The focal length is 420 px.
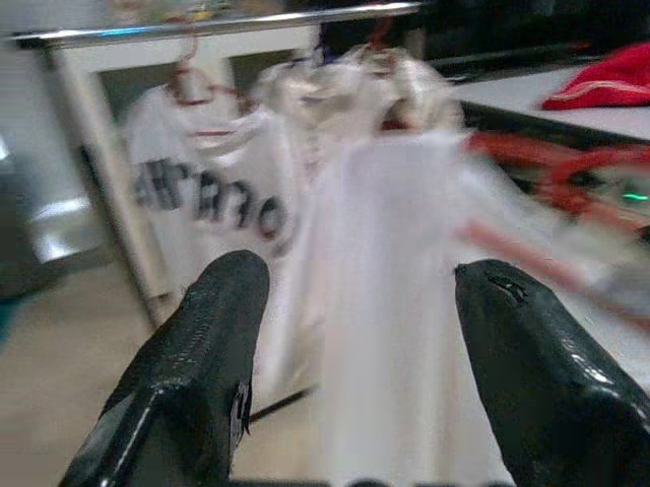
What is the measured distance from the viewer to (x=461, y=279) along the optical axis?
0.326 ft

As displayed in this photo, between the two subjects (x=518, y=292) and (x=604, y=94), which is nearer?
(x=518, y=292)

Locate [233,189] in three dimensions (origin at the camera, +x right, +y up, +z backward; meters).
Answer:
(-0.177, 0.105, -0.781)

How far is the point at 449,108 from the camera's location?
899 mm

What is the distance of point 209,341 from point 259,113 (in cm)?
68.8

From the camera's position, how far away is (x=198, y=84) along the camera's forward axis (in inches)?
29.17

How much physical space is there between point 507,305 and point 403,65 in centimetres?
88.7

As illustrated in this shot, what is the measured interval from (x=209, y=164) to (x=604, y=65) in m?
0.833

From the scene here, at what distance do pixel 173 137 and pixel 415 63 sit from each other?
520 millimetres

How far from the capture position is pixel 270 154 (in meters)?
0.723

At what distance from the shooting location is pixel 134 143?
78.5 centimetres

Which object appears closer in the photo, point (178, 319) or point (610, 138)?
point (178, 319)

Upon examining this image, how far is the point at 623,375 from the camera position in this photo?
60 millimetres

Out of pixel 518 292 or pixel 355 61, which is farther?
pixel 355 61

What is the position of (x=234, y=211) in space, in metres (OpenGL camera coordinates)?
(-0.180, 0.065, -0.805)

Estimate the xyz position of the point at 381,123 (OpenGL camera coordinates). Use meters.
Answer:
(0.109, 0.242, -0.821)

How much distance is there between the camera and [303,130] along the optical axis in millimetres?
873

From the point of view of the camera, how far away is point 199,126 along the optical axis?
74.3cm

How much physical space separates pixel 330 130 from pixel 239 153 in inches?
8.64

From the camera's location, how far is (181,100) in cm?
74.4

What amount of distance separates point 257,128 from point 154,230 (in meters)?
0.331
